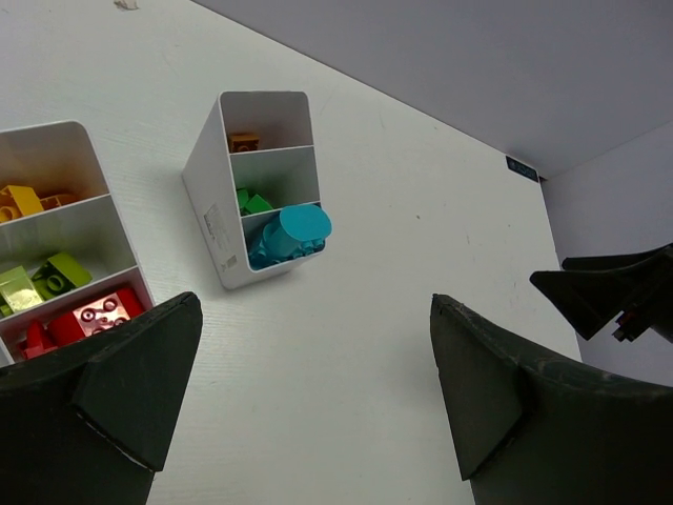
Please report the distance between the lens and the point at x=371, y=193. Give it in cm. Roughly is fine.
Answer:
~60 cm
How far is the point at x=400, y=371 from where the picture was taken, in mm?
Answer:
~522 mm
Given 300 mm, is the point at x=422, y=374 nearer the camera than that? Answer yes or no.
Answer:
no
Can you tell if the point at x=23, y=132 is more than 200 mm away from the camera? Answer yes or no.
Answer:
yes
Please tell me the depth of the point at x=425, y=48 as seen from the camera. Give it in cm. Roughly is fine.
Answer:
~61 cm
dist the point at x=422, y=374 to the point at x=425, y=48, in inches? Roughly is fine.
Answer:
~18 in
